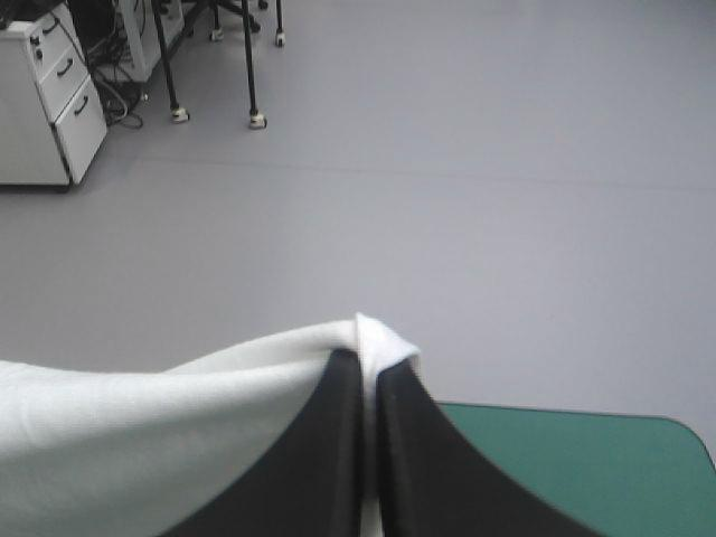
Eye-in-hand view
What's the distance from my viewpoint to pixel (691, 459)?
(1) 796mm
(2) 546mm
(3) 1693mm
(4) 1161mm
(2)
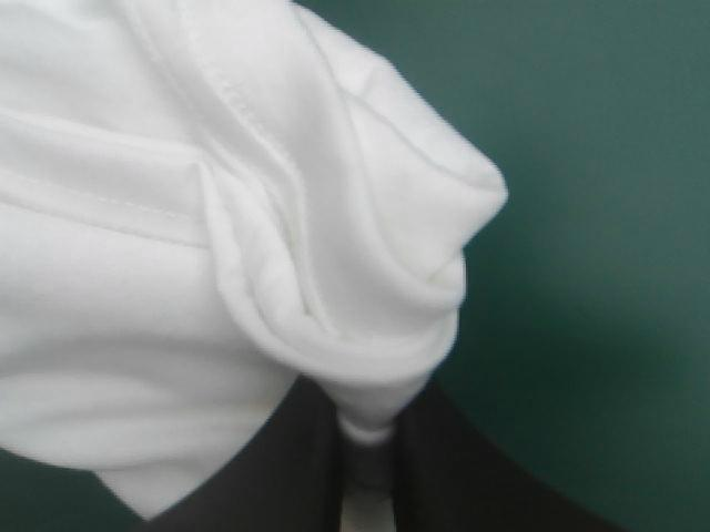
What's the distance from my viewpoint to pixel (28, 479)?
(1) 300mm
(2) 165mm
(2)
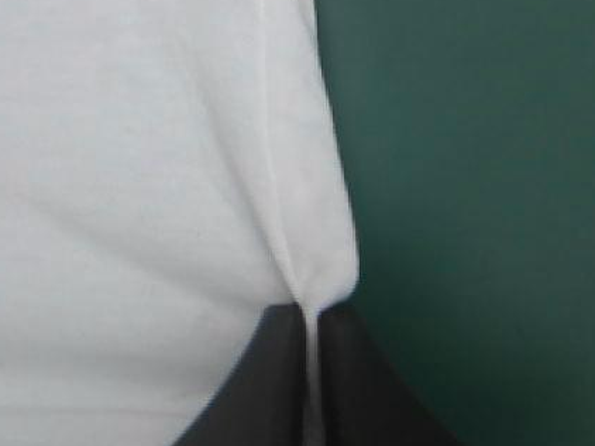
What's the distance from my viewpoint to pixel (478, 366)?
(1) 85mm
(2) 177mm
(2)
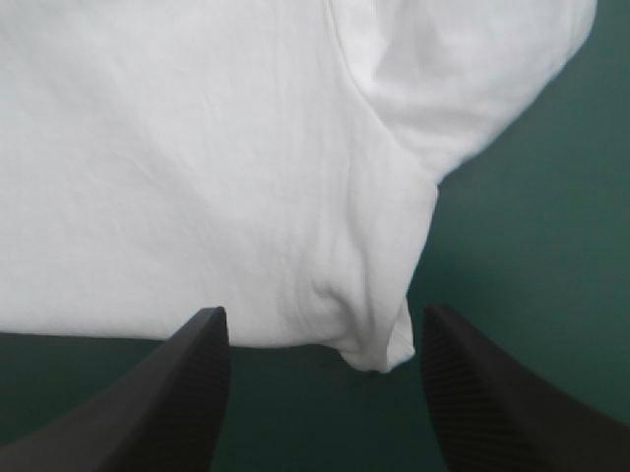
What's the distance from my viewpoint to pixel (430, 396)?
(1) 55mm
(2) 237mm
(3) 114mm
(3)
